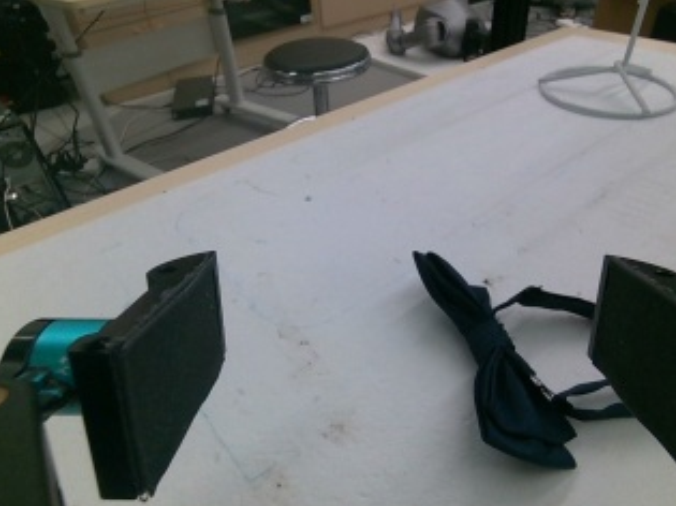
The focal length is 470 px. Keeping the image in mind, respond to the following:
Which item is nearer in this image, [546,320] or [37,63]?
[546,320]

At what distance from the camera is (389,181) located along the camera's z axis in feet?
1.23

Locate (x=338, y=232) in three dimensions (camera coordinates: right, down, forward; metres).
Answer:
(0.001, -0.014, 0.328)

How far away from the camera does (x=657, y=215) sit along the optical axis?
311 millimetres

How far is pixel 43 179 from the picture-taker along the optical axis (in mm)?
1463

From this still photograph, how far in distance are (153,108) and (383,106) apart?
6.835ft

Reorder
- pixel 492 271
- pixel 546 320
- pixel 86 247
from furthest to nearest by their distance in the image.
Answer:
pixel 86 247
pixel 492 271
pixel 546 320

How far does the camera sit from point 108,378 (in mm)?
63

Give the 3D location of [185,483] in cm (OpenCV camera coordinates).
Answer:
(-6.5, 9.9, 20.1)

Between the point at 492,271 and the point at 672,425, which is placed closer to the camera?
the point at 672,425

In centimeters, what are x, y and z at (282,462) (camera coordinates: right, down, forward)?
(-2.4, 9.1, 20.4)

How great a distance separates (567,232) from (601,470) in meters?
0.17

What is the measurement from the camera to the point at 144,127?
83.13 inches

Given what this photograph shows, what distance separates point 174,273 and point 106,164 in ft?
6.27

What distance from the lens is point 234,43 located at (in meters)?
2.62

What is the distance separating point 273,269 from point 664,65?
0.53m

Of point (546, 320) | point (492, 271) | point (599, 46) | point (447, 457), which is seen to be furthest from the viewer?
point (599, 46)

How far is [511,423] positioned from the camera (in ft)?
0.60

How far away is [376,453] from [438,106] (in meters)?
0.38

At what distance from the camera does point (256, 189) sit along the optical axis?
0.38 m

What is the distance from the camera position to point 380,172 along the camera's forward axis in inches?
15.22

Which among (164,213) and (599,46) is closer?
(164,213)

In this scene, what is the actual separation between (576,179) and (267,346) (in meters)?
0.27
